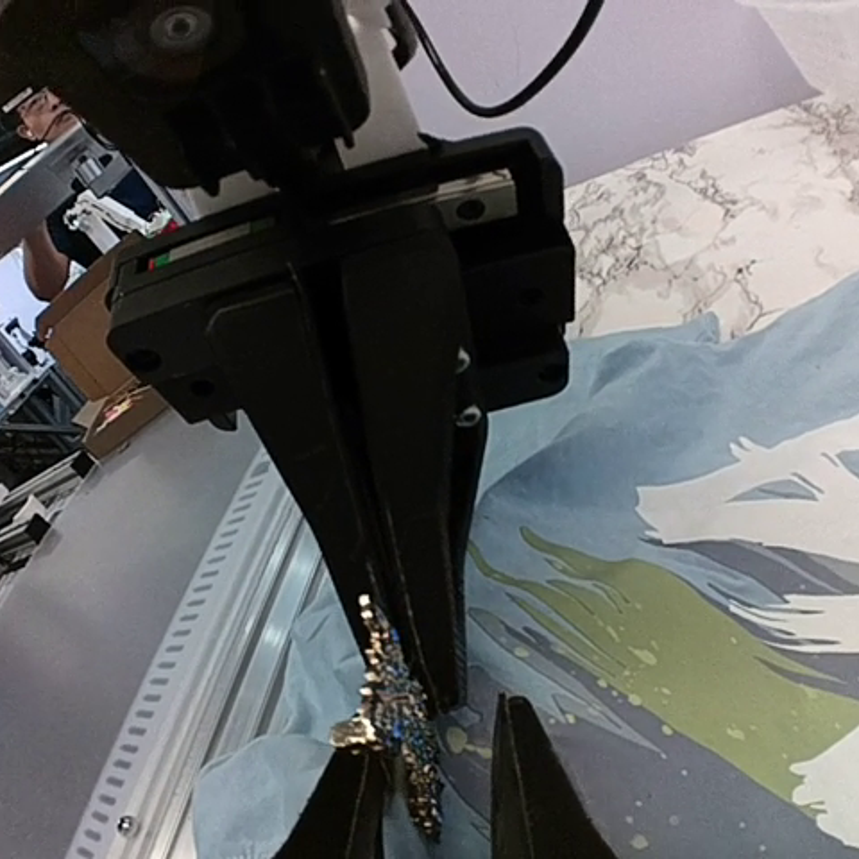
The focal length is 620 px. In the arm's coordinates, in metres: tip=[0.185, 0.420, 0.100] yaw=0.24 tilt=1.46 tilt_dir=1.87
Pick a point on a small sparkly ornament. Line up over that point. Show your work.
Small sparkly ornament: at (391, 723)
Going straight down, the gripper lands at: (582, 851)
Gap right in the picture ≈ 0.004 m
Gap up in the picture ≈ -0.006 m (measured parallel to the ground, though from here the point appears above the landing spot)
Picture right, in the arm's axes = (cos(yaw), sin(yaw)) = (cos(0.24), sin(0.24)) = (0.971, 0.238)
Picture up, in the arm's axes = (-sin(yaw), cos(yaw)) = (-0.238, 0.971)
Move = gap right · picture right + gap up · picture up = 0.004 · (0.971, 0.238) + (-0.006) · (-0.238, 0.971) = (0.005, -0.005) m
Goal = tip + move = (0.185, 0.420) + (0.005, -0.005) = (0.190, 0.415) m
Length of the move = √(0.005² + (-0.005)²) = 0.007 m
Lined up already (within 0.02 m)? 0.007 < 0.02, so yes
